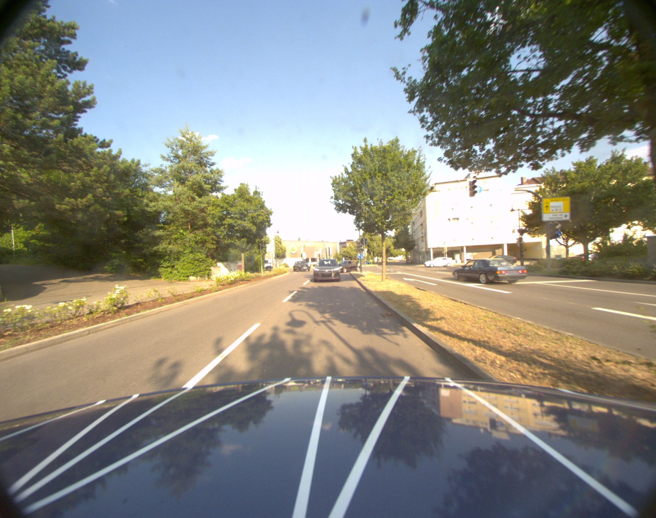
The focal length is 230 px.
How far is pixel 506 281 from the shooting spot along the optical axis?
1056 cm

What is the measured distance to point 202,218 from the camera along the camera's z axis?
16.1 metres

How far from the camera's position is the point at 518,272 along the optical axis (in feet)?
33.4

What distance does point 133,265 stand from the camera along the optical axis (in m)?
19.4

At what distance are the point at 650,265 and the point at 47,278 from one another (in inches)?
1320

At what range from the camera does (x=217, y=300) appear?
10.2 m

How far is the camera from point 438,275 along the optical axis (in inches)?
794

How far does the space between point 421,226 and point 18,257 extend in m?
60.9

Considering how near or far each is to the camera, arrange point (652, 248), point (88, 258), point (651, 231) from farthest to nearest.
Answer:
point (651, 231) > point (88, 258) > point (652, 248)

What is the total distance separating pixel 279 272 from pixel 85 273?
15.2 m

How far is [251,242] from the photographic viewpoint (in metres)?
18.4

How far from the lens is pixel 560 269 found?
1797 centimetres

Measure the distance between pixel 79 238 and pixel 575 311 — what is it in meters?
30.8

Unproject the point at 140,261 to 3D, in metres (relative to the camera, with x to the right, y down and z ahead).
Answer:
(-15.97, 0.18, 19.83)

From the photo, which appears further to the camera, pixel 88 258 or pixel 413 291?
pixel 88 258

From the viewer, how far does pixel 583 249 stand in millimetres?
18981

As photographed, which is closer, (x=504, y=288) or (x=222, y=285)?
(x=504, y=288)

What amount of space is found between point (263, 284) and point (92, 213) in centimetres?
954

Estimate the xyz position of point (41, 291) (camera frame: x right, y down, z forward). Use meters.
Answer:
(-14.22, 1.61, 11.54)

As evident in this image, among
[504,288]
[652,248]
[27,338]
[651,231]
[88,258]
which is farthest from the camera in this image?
[651,231]

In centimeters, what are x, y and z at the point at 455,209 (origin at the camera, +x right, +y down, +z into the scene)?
(2213, -851, 4011)

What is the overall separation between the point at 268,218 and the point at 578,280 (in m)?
19.3

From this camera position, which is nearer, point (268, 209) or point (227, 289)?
point (227, 289)
